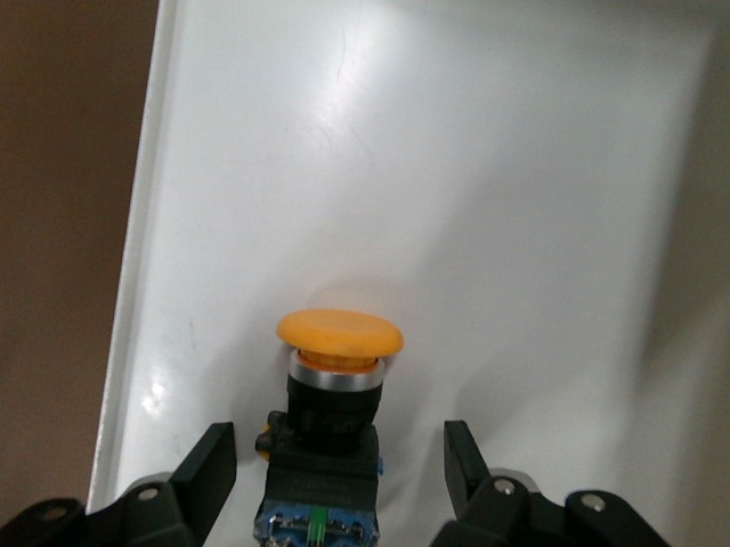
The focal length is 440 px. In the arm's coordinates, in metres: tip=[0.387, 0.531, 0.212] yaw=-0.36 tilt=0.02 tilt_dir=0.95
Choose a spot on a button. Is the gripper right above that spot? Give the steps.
Button: at (334, 399)
Spot straight below the gripper: (338, 435)
Offset right in the picture ≈ 0.001 m
Offset up in the picture ≈ 0.028 m
Picture right, in the arm's axes = (cos(yaw), sin(yaw)) = (cos(-0.36), sin(-0.36)) = (0.936, -0.352)
Picture up, in the arm's axes = (-sin(yaw), cos(yaw)) = (0.352, 0.936)
Move = offset right · picture right + offset up · picture up = 0.001 · (0.936, -0.352) + 0.028 · (0.352, 0.936) = (0.011, 0.026) m
New position = tip + move = (0.387, 0.531) + (0.011, 0.026) = (0.398, 0.557) m
Length of the move = √(0.011² + 0.026²) = 0.028 m
Lined up (within 0.02 m)? 0.028 ≥ 0.02, so no
